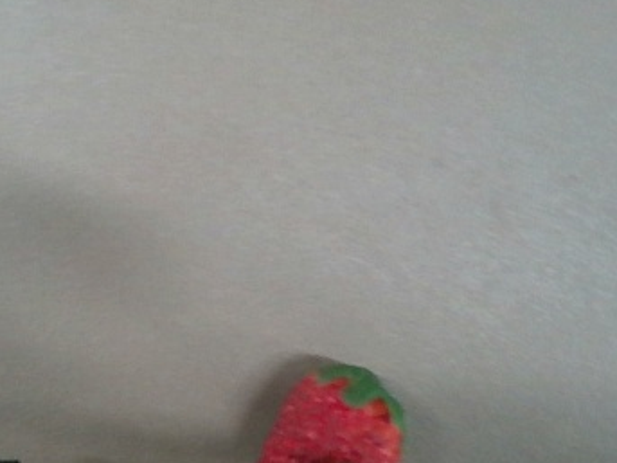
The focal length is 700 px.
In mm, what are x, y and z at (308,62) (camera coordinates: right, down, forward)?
(0, -42, 177)

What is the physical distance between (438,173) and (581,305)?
0.164 feet

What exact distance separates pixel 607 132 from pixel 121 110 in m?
0.123

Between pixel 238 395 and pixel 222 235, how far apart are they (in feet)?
0.134

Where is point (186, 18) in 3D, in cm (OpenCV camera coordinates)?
(-3.1, -5.3, 17.3)

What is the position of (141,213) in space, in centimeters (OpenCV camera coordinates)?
(-4.2, -0.5, 17.2)

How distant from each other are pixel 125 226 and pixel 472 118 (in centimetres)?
9.1

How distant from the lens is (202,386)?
0.174 m

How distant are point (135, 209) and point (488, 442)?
0.108m

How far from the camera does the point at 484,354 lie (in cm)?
18.3

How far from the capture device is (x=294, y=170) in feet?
0.579

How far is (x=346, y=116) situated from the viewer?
17.8cm

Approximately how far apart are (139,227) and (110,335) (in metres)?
0.028

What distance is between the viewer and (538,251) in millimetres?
185

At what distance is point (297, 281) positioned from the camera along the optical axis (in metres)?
0.177

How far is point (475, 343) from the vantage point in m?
0.183

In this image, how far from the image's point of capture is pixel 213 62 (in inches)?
6.84

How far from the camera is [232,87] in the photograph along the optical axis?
174 millimetres
